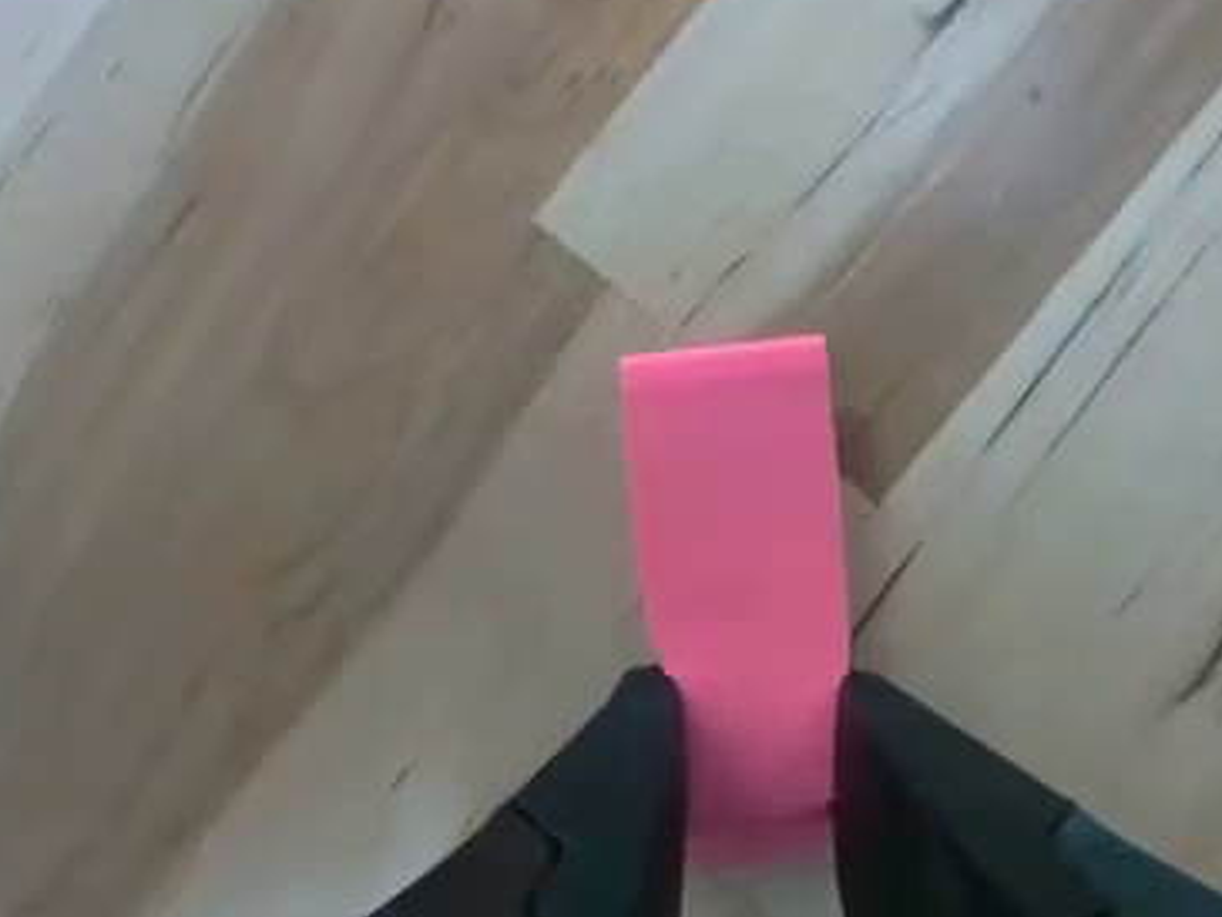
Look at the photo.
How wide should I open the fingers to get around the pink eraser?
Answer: From the image, the width of the pink eraser is estimated at 0.018 m.
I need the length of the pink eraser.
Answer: Tip to tip, the pink eraser measures about 0.047 m.
